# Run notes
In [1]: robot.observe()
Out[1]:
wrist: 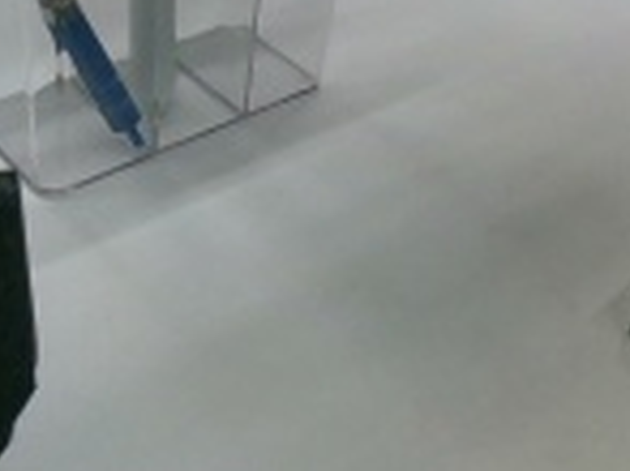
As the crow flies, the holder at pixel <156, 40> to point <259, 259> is 0.08 meters.
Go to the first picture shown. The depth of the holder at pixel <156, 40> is 0.30 meters.
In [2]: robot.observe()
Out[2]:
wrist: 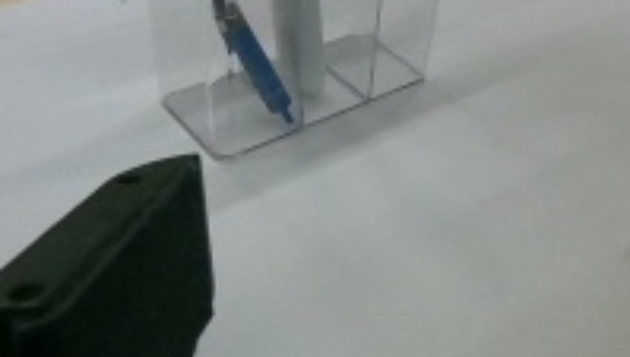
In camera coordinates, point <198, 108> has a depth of 0.31 meters.
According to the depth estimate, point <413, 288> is 0.26 meters from the camera.
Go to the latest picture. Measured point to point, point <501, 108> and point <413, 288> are 0.13 meters apart.
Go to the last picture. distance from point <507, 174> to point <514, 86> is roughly 0.08 meters
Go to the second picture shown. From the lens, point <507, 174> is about 0.31 meters away.
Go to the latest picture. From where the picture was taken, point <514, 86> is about 0.37 meters away.
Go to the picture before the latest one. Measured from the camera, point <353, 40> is 0.41 meters away.
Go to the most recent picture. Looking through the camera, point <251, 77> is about 0.29 meters away.
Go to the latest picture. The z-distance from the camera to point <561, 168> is 0.32 meters.
